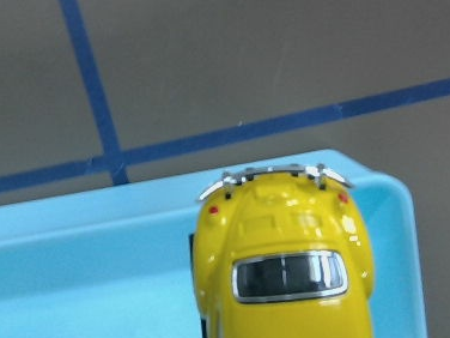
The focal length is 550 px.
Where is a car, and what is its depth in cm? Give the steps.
Pixel: (283, 260)
Endpoints: (203, 321), (369, 316)
Apparent span = sqrt((369 - 203)^2 + (321 - 316)^2) = 166 px
Physical span: about 4.2 cm
Distance = focal length * physical span / apparent span = 550 * 4.2 / 166 = 13.9 cm
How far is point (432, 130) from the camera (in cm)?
32.6
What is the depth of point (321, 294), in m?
0.130
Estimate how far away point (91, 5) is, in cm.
30.8
